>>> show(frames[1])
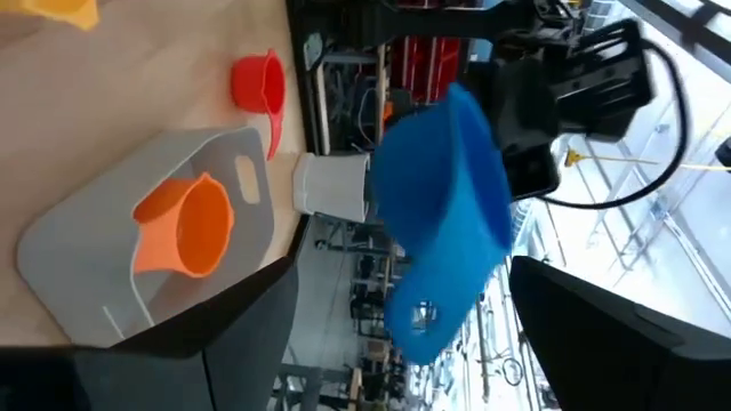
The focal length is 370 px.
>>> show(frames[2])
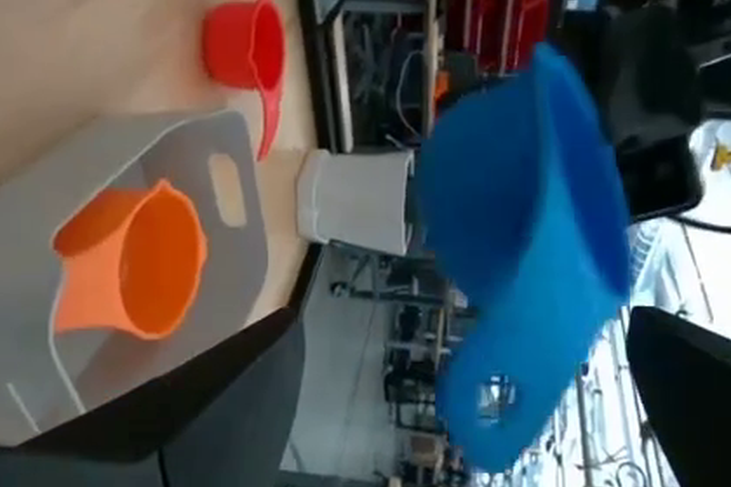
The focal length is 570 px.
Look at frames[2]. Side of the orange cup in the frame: left.
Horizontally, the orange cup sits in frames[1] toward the left.
